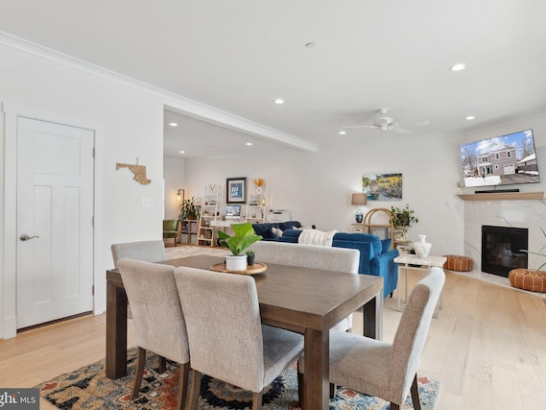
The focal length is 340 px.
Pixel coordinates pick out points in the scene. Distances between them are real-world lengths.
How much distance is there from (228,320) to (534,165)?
17.6ft

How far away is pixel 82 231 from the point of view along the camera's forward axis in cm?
338

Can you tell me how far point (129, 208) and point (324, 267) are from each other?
2.47 metres

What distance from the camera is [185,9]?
2.40m

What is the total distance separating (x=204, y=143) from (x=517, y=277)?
6279mm

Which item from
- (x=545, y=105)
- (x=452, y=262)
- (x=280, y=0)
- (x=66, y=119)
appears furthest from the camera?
(x=452, y=262)

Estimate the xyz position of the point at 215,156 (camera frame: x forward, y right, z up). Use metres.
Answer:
(9.45, -1.61, 1.37)

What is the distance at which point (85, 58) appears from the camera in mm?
3192

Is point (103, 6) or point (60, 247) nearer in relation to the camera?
point (103, 6)

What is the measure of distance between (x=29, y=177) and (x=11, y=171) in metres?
0.14

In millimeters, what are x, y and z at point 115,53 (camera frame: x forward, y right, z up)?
(3091, -1430, 1380)

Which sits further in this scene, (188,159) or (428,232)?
(188,159)

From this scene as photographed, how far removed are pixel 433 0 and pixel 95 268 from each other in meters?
3.74

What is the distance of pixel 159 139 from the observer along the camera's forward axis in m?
4.07

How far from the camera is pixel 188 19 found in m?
2.53

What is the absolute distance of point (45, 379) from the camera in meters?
2.21

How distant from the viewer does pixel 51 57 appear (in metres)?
3.10

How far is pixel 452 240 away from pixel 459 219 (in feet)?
1.36

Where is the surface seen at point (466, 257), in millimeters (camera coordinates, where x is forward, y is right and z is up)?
(5901, 3453, -940)

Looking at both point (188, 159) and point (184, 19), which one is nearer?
point (184, 19)

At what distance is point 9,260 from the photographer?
9.46 ft

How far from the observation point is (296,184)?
27.1 feet

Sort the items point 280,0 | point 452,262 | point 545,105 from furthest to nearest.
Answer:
point 452,262 → point 545,105 → point 280,0
